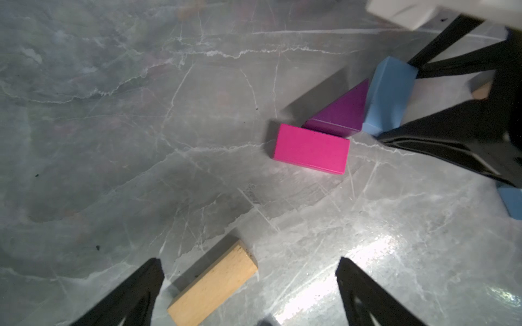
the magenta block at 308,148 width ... 3.0 cm
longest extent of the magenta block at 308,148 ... 6.1 cm
